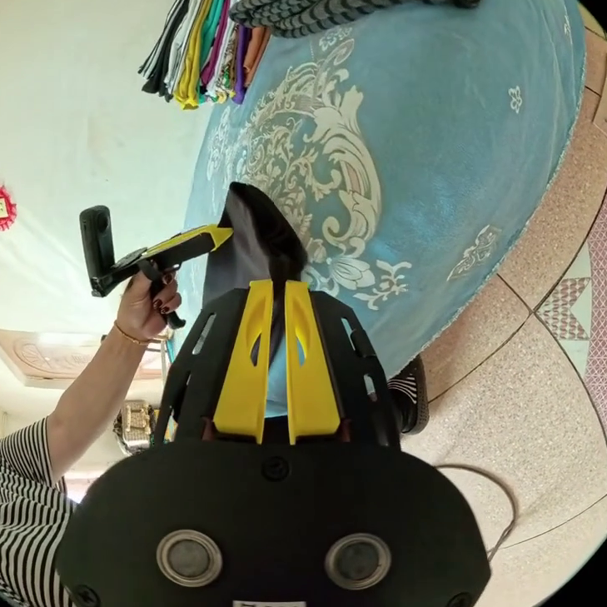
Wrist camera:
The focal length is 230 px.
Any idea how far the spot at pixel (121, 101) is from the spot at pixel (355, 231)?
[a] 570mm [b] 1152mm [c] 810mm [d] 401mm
b
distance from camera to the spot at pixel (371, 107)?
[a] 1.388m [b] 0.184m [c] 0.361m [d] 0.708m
b
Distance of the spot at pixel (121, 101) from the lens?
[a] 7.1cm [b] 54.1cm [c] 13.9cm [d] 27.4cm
b
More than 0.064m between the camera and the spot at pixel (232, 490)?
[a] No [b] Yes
a
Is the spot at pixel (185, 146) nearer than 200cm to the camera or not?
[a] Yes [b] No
a
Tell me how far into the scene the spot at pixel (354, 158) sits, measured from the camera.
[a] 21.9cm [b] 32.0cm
a
